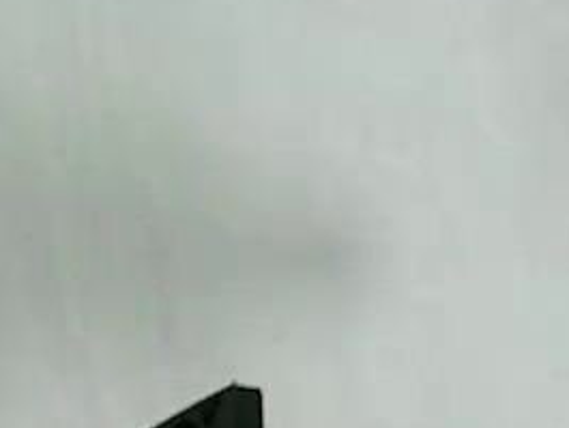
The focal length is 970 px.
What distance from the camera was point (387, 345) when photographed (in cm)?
16.8

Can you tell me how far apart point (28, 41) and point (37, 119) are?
0.043ft

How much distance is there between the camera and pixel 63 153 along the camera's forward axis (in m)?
0.173

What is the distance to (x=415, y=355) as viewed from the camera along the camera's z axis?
168 millimetres

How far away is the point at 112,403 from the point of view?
0.175 metres

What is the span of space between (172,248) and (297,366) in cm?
3.0

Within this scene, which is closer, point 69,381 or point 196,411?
point 196,411

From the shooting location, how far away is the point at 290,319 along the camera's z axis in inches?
6.70

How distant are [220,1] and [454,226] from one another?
0.055 meters

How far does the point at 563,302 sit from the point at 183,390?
0.069 m

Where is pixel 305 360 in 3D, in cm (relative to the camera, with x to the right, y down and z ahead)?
(0.4, 2.6, 17.0)

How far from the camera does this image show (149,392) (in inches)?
6.85

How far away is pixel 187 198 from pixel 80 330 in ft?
0.102

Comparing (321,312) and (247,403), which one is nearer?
(247,403)

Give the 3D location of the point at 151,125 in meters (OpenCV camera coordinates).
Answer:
(-0.023, -0.015, 0.170)

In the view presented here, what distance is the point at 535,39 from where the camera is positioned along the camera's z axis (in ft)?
0.531

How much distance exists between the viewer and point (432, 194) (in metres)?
0.166

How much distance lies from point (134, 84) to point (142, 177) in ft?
0.052

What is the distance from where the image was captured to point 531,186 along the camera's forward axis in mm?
164

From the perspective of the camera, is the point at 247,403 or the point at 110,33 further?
the point at 110,33

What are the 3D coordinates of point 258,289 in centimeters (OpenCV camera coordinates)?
(-0.5, 1.3, 17.0)
